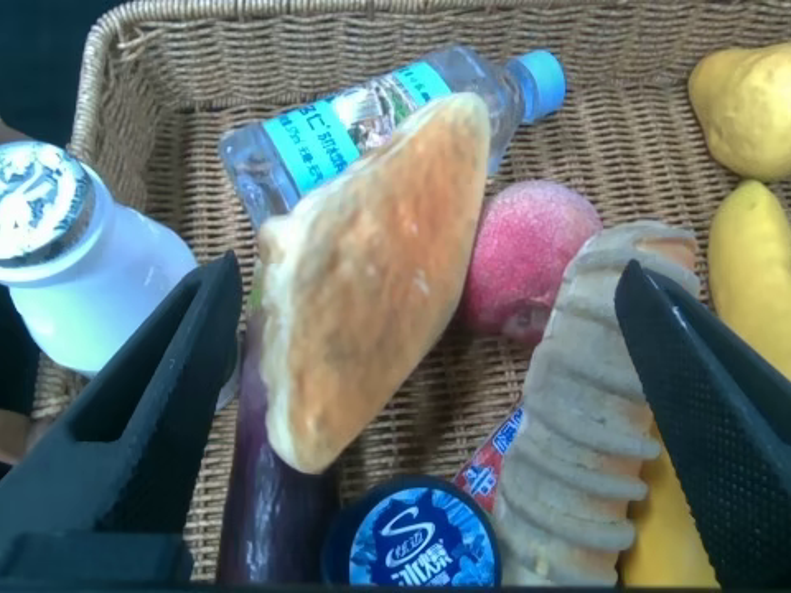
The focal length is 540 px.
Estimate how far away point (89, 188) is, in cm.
11.8
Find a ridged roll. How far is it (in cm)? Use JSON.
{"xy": [589, 396], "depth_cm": 17.1}
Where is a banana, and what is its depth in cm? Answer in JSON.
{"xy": [788, 330], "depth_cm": 19.9}
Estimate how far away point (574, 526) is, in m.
0.17
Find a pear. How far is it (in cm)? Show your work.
Position in the image: (772, 99)
Opposite edges: (773, 45), (788, 176)
Size in pixels = √((788 - 773)² + (176 - 45)²) = 132 px
Real size ≈ 6.6 cm
Depth = focal length × real size / size in pixels = 540 × 6.6 / 132 = 27.0 cm
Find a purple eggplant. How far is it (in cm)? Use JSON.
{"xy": [269, 527], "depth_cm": 18.9}
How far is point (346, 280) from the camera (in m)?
0.18
